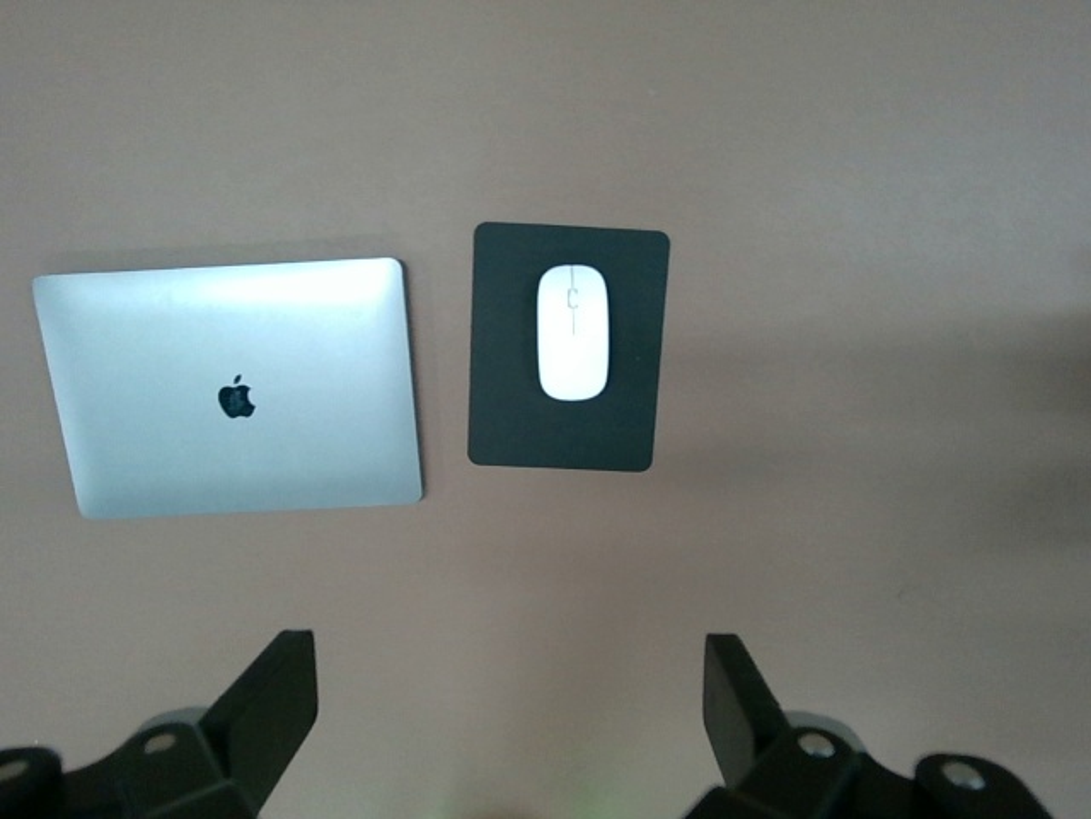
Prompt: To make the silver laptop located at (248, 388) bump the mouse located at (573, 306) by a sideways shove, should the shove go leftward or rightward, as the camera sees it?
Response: rightward

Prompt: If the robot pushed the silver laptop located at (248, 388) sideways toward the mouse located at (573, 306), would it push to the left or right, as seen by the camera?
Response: right

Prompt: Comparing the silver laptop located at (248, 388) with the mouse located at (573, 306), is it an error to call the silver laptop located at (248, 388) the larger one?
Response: no

